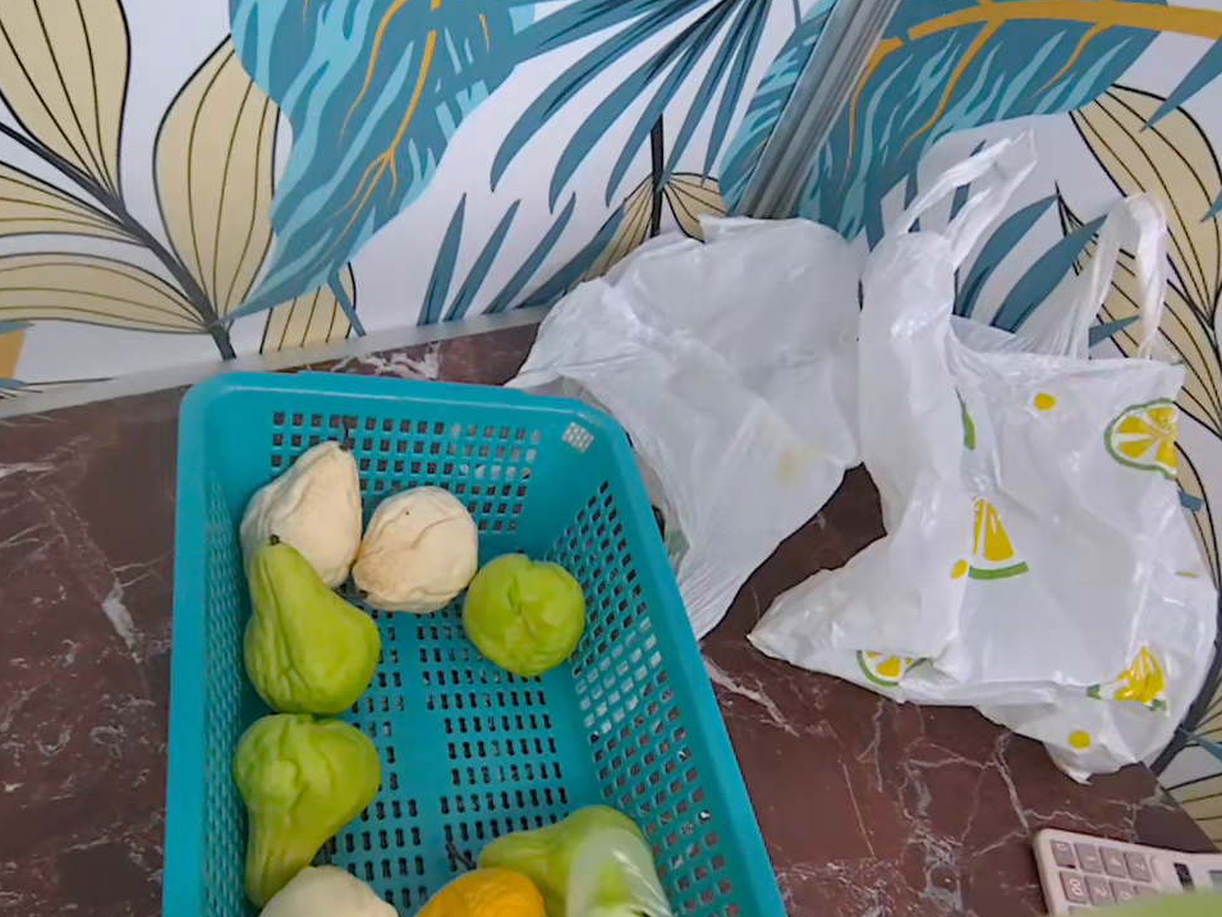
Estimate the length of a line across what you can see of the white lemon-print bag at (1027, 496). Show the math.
Actual size ≈ 36.8 cm
Edges: (963, 702), (1118, 204)
Size in pixels = √((1118 - 963)² + (702 - 204)²) = 522 px
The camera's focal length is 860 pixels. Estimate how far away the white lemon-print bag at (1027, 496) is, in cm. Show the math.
Depth = focal length × actual size / size in pixels = 860 × 36.8 / 522 = 60.6 cm
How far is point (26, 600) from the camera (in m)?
0.487
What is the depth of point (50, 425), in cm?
55.8
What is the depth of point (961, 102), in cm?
70.0
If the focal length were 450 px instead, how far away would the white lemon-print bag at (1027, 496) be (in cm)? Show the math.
Depth = focal length × actual size / size in pixels = 450 × 36.8 / 522 = 31.7 cm
